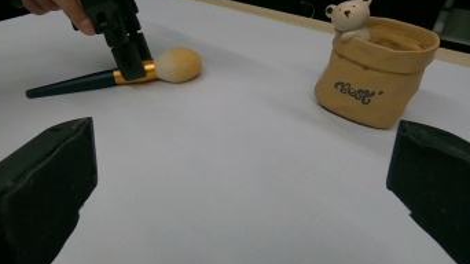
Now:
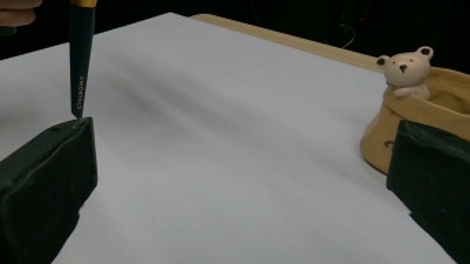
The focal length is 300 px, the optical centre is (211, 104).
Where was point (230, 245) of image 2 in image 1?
[200, 178]
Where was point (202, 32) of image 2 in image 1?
[166, 2]
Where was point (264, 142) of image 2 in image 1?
[229, 95]
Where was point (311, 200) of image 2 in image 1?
[272, 138]
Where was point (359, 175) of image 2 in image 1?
[314, 116]
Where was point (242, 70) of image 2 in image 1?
[207, 35]
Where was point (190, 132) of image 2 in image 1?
[159, 90]
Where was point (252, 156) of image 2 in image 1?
[218, 106]
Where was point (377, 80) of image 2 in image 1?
[330, 40]
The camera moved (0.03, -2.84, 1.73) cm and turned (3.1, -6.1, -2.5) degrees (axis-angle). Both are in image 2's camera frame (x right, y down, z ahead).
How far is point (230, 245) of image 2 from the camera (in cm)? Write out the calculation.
Same point in image 1: (200, 178)
Lens distortion: small
Without the rotation = (200, 178) rotated by (-3.1, 6.1, 2.5) degrees = (228, 196)
Shift in y = 196 - 245 = -49 px
Pixels from centre = 196 - 104 = 92 px
Depth = (focal length × move down - pixels from centre × move ahead) / shift = (300 × (-2.84) - 92 × 1.73) / (-49) = (-852 - 159.16) / (-49) = -1011.16 / (-49) = 20.6 cm
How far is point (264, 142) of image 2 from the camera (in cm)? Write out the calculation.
Same point in image 1: (229, 95)
Lens distortion: small
Without the rotation = (229, 95) rotated by (-3.1, 6.1, 2.5) degrees = (261, 113)
Shift in y = 113 - 142 = -29 px
Pixels from centre = 113 - 104 = 9 px
Depth = (focal length × move down - pixels from centre × move ahead) / shift = (300 × (-2.84) - 9 × 1.73) / (-29) = (-852 - 15.57) / (-29) = -867.57 / (-29) = 29.9 cm
